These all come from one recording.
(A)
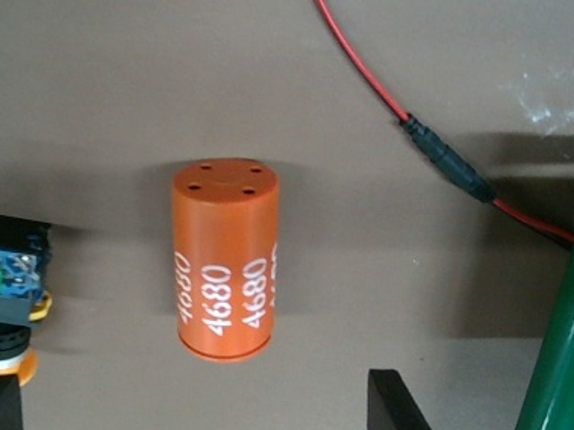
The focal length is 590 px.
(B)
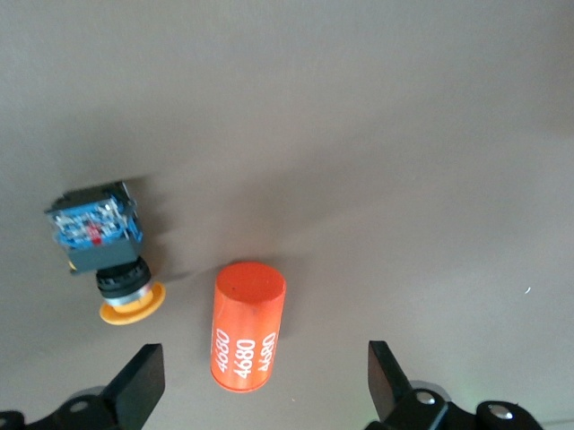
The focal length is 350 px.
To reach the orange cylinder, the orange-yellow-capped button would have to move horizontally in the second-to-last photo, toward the right.
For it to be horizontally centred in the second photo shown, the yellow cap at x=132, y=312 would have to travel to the right.
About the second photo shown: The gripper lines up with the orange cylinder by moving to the left.
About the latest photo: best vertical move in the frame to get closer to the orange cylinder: up
